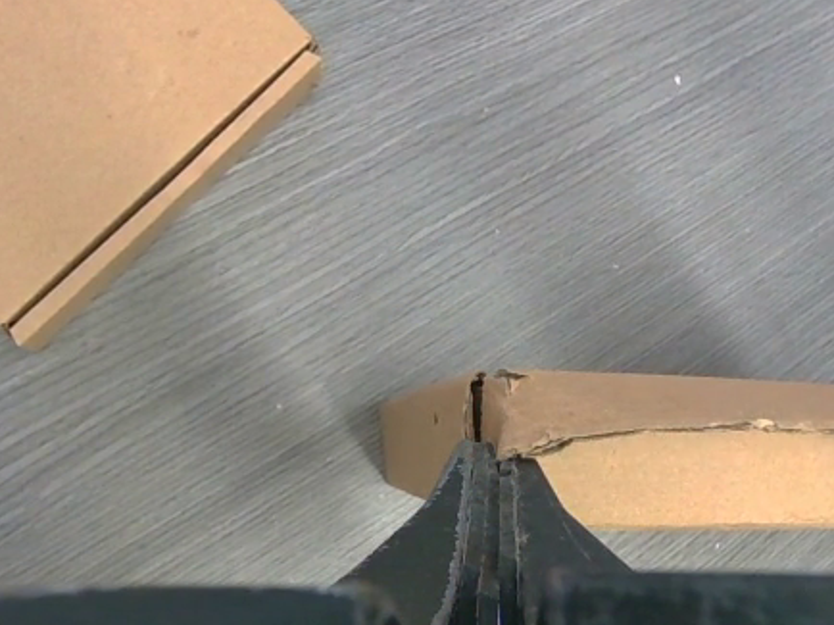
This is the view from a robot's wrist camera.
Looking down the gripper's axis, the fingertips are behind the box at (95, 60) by 13.5 centimetres.
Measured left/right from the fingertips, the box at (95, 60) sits 12.1 centimetres to the left.
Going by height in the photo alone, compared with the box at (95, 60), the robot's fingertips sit lower.
